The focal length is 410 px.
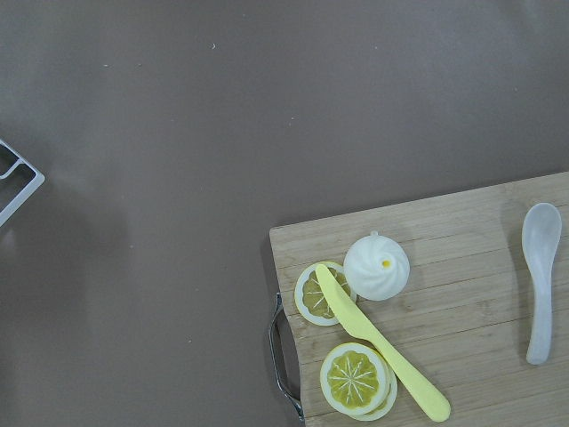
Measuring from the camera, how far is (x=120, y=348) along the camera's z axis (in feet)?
1.266

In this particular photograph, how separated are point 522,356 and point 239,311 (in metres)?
0.267

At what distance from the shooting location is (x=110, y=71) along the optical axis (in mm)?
451

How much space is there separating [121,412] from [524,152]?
478mm

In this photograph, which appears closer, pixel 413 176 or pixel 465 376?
pixel 465 376

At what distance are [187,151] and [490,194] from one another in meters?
0.313

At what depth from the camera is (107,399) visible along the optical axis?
1.231ft

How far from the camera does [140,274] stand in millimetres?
402

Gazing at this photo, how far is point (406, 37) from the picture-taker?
1.538 feet

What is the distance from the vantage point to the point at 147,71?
0.452m

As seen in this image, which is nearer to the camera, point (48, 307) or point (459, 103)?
point (48, 307)

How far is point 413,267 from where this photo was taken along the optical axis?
398mm

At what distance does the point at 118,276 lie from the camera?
401 mm

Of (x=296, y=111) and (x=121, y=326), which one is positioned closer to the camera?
(x=121, y=326)

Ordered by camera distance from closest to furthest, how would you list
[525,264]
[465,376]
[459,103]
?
[465,376] → [525,264] → [459,103]

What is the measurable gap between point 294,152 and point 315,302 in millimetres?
156

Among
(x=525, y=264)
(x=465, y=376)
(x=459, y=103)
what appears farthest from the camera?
(x=459, y=103)

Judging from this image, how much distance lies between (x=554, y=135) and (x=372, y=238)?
250 mm

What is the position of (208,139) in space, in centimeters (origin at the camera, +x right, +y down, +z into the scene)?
(-8.1, -8.1, 43.6)

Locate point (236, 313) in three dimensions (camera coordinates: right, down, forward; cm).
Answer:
(-4.7, 9.3, 39.5)

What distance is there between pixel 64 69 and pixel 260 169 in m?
0.243

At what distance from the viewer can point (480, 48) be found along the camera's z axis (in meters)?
0.468

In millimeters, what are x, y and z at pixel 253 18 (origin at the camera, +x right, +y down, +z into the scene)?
(-35, -225, 470)
